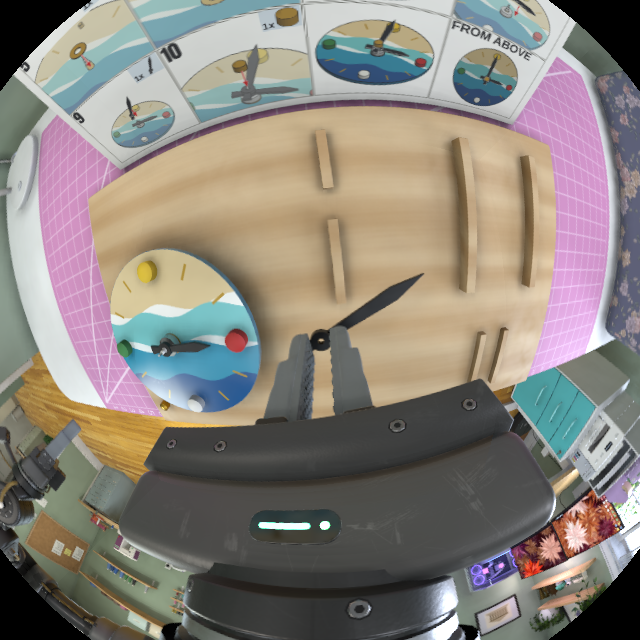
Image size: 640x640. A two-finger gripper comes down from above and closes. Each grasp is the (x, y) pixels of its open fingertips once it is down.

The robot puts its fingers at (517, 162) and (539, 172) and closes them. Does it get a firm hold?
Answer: No

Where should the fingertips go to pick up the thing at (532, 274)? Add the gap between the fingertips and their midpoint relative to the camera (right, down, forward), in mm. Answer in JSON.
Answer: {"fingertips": [[514, 218], [541, 221]], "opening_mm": 48, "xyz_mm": [216, -103, 162]}

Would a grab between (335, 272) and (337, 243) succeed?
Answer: No

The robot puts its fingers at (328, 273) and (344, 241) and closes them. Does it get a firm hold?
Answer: No

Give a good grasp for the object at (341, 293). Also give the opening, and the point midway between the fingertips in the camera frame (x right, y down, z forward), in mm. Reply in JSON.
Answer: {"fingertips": [[317, 262], [355, 259]], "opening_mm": 31, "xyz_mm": [14, -48, 189]}

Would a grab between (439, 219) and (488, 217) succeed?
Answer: Yes

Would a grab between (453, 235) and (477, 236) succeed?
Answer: Yes

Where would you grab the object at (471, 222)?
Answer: [[450, 213], [480, 215]]

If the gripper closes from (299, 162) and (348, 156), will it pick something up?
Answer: Yes

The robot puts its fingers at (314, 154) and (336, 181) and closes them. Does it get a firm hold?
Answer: No

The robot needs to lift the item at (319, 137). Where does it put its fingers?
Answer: [[304, 162], [343, 158]]

